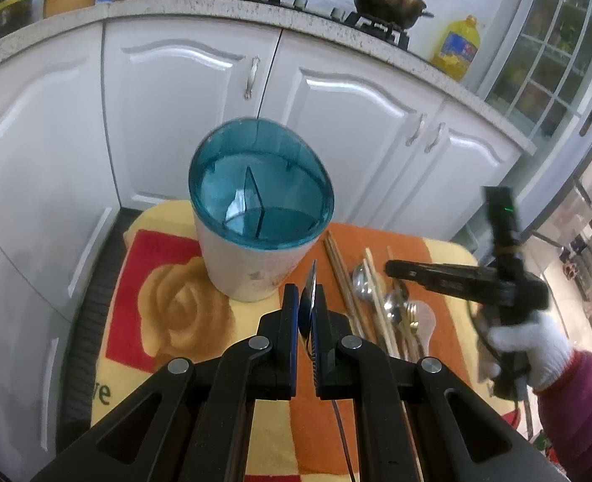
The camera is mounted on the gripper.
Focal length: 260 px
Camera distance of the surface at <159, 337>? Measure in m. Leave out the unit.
0.213

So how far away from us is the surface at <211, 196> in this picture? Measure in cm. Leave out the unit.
21.6

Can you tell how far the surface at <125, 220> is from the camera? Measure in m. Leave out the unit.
0.802

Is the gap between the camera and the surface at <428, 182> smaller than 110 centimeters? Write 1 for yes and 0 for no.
1

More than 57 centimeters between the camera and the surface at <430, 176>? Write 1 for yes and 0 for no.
1

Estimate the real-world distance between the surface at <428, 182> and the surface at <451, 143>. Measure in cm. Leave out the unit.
16.0

